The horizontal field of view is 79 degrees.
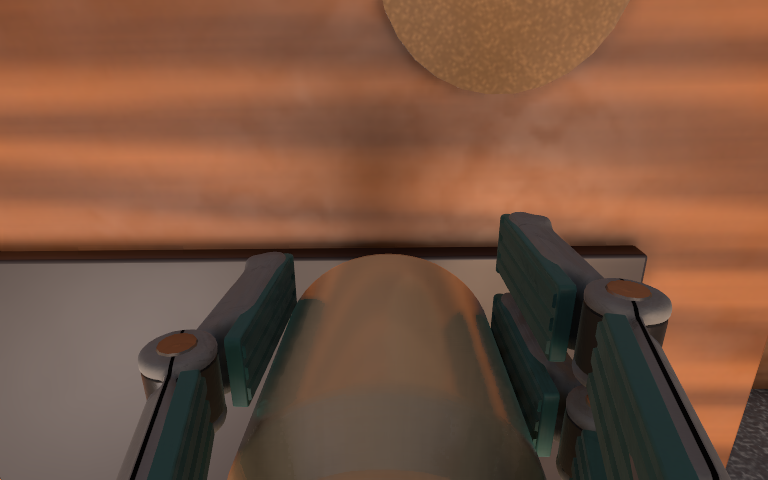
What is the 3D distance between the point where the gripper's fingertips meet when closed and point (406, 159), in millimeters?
118

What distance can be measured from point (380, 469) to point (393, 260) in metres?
0.069

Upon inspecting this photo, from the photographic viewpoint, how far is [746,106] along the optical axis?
21.8 cm

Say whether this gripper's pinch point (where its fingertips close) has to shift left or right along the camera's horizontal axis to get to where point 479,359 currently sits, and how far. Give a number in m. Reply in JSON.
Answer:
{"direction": "right", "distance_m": 0.018}

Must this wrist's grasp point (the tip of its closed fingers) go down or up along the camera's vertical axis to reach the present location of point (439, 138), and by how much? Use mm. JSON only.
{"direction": "up", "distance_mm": 68}

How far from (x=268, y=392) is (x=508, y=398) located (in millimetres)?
50

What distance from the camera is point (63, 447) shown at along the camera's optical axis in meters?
0.285

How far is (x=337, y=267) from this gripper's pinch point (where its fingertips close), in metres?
0.022

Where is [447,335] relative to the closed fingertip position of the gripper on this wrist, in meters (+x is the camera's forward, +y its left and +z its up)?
(-0.026, -0.011, -0.003)

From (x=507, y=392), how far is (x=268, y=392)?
5.1cm

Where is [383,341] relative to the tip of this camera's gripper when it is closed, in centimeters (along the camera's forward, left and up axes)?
(-3.3, 0.3, -0.2)

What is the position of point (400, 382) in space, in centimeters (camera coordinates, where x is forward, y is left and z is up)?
(8.4, -0.3, -2.6)

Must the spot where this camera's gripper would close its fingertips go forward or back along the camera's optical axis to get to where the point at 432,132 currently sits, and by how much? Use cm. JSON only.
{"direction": "forward", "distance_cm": 9.7}

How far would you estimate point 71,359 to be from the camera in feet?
0.857

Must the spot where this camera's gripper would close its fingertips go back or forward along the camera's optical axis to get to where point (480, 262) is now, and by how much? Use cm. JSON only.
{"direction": "forward", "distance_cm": 10.5}

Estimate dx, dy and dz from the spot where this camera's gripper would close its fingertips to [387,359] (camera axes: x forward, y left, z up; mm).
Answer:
(-39, 2, -5)

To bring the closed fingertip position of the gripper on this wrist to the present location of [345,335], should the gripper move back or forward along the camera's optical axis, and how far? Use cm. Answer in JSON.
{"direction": "back", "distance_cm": 2.9}

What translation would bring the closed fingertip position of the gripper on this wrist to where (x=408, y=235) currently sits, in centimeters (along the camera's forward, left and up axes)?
(11.6, -1.0, 2.1)

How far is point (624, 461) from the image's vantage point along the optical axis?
0.200 ft

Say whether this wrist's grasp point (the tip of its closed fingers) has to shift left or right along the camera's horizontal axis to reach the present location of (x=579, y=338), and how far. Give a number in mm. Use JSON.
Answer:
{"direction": "right", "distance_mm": 36}
